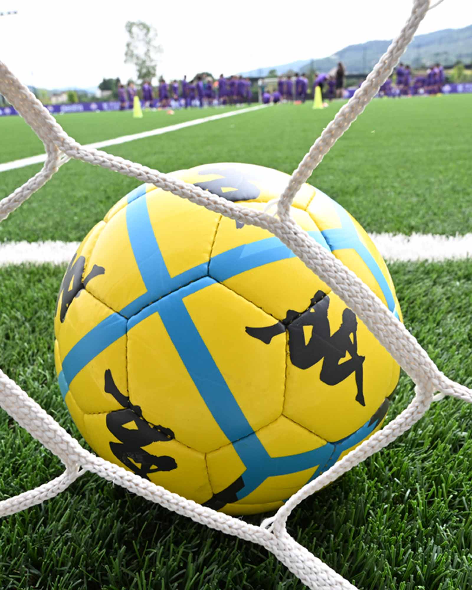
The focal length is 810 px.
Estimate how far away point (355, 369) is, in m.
0.508
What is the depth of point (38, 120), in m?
0.446
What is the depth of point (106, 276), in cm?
52.5
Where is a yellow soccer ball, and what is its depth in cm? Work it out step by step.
Pixel: (220, 342)
Edge pixels: (85, 239), (357, 444)
Size in pixels = √((357 - 85)² + (444 - 239)²) = 341 px
True size ≈ 21.3 cm
Distance from the camera = focal length · true size / size in pixels = 810 · 21.3 / 341 = 50.6 cm
